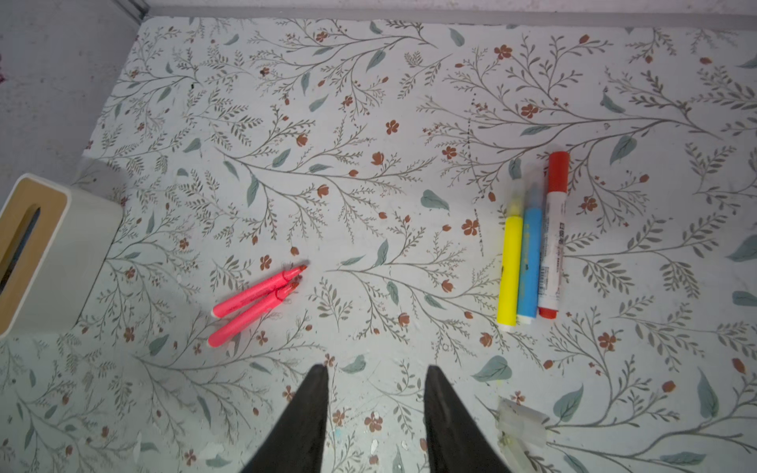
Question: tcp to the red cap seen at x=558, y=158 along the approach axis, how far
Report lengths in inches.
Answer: 7.4 inches

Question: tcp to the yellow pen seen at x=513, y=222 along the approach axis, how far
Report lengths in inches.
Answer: 6.4 inches

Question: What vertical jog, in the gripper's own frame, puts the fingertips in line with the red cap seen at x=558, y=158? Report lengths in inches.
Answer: 1.2 inches up

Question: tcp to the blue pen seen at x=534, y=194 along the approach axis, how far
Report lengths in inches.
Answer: 6.8 inches

